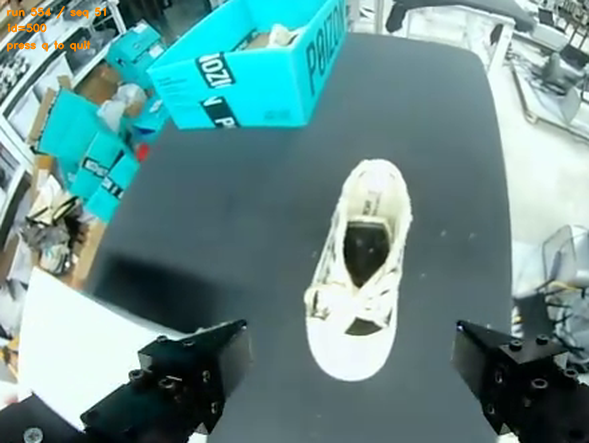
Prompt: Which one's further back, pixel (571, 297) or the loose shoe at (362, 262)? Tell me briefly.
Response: It would be pixel (571, 297).

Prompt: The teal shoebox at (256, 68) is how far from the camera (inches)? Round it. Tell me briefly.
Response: I'd estimate 15 inches.

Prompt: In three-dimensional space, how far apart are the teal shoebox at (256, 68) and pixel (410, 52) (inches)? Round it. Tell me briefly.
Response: My estimate is 16 inches.

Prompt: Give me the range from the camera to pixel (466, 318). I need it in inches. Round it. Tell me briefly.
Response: 11 inches from the camera.

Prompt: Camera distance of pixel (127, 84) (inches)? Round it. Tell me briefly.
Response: 64 inches or so.

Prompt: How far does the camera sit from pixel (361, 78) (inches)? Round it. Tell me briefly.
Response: Pixel (361, 78) sits about 20 inches away.

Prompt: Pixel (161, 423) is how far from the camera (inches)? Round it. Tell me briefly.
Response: Around 2 inches.

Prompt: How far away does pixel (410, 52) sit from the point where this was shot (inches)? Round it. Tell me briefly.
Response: Looks like 22 inches.

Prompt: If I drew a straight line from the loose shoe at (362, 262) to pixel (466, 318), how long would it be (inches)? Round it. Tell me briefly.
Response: Looks like 6 inches.

